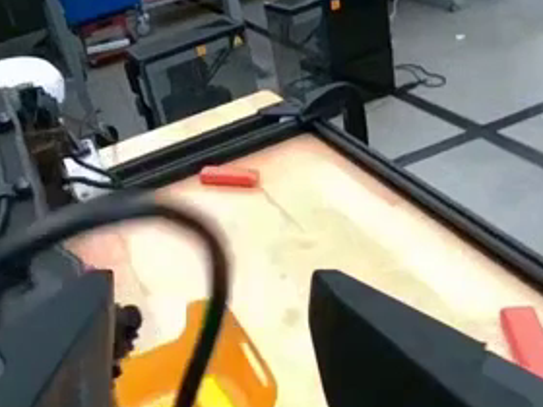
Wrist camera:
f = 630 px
Guess how far the spot at [227, 363] is from the lens.
[A] 0.118 metres
[B] 0.511 metres
[C] 0.245 metres
Answer: [B]
Tell me whether the spot at [369, 74] is closer to the camera than the spot at [237, 167].
[A] No
[B] Yes
Answer: [A]
What's the depth to the spot at [435, 311]?
[A] 0.306 metres
[B] 0.565 metres
[C] 0.090 metres
[D] 0.166 metres
Answer: [B]
Where along the depth axis is the spot at [196, 105], counting from the camera?
[A] 4.315 metres
[B] 2.599 metres
Answer: [B]
how far away is the spot at [417, 229] from the camera in this shot
[A] 0.660 metres
[B] 0.184 metres
[C] 0.349 metres
[D] 1.249 metres
Answer: [A]
